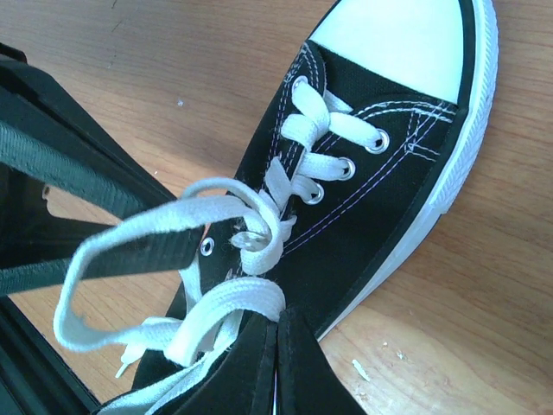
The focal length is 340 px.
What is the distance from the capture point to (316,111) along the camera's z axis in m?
0.129

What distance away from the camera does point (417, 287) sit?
14.7 centimetres

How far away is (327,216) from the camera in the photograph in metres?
0.140

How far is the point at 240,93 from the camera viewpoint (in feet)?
0.673

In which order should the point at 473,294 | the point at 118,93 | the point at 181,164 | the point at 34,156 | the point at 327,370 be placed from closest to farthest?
the point at 327,370
the point at 34,156
the point at 473,294
the point at 181,164
the point at 118,93

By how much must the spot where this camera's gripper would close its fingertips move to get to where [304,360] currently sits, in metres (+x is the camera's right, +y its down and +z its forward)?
(0.004, -0.005, -0.031)

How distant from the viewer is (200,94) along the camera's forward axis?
8.67 inches

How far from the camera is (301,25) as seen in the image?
0.192 m

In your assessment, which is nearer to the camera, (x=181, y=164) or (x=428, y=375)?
(x=428, y=375)

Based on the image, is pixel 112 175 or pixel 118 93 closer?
pixel 112 175

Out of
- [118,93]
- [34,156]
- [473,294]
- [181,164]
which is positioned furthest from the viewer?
[118,93]

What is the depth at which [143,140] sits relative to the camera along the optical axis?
9.35 inches

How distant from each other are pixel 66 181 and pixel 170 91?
15.9 centimetres

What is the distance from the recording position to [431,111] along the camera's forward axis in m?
0.122

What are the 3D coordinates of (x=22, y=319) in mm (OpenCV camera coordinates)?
(-207, 91, 272)

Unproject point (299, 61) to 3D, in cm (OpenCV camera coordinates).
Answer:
(1.0, -6.3, 14.6)

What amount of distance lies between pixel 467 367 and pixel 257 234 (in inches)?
3.98

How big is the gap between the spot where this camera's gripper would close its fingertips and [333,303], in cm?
4.7

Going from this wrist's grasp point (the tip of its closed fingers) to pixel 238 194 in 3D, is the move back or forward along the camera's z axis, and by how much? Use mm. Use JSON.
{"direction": "forward", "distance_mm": 22}

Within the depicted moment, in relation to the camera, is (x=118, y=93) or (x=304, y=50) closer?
(x=304, y=50)

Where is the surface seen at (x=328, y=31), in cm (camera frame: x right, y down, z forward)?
(2.2, -7.3, 14.0)

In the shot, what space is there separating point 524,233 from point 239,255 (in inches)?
4.51

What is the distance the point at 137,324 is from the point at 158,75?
0.562ft

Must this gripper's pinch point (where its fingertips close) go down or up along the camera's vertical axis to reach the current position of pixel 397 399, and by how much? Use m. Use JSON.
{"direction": "down", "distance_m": 0.049}

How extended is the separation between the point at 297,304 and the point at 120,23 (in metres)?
0.265

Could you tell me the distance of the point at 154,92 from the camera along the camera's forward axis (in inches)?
9.46

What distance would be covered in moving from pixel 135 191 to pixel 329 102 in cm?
8.1
